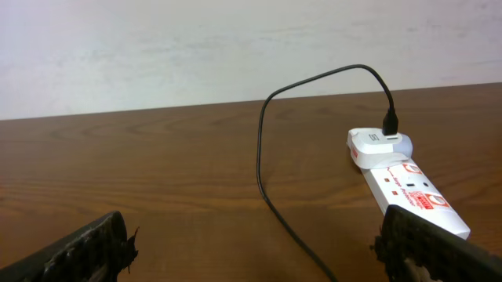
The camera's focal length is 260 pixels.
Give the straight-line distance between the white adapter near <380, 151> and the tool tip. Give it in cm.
That's about 28 centimetres.
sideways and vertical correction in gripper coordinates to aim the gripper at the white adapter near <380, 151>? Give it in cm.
It's 16 centimetres to the right and 7 centimetres down.
